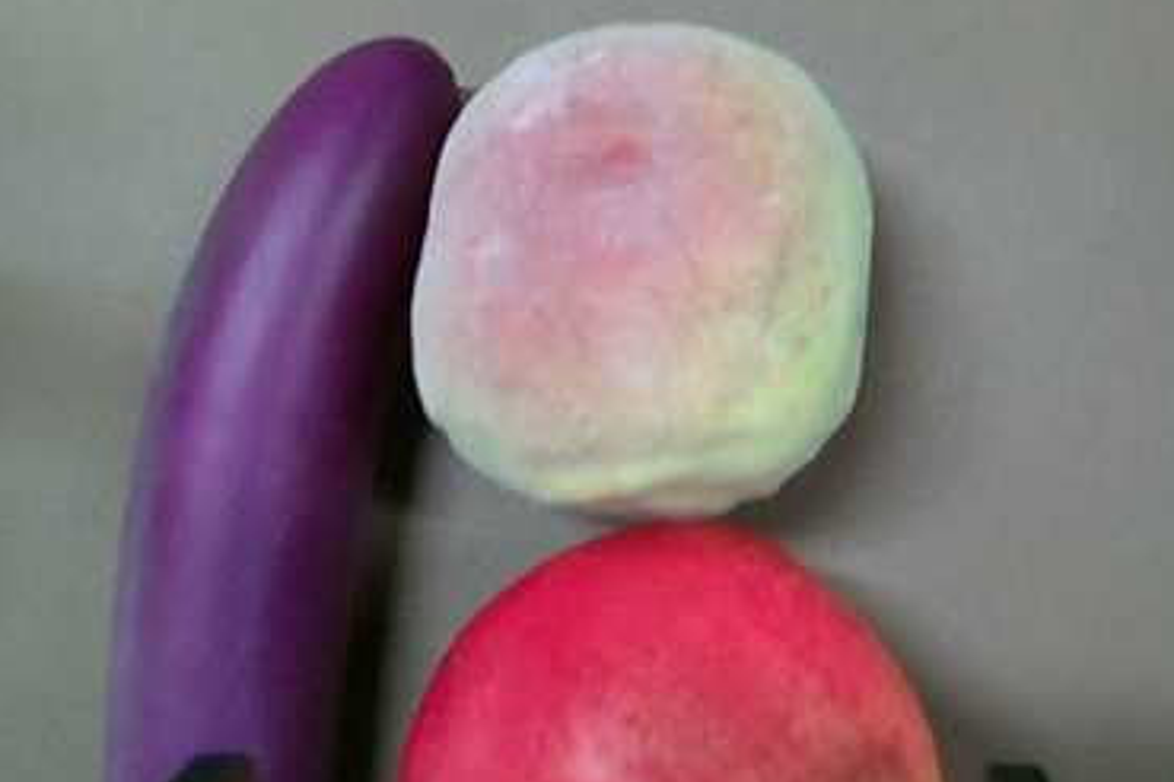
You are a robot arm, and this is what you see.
(1) The arm nudges the peach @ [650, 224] directly toward the purple eggplant. In which image direction does the peach move, right or left?
Options: left | right
Solution: left
(2) Is this statement false or true: the peach is not to the left of the purple eggplant?
Options: false | true
Solution: true
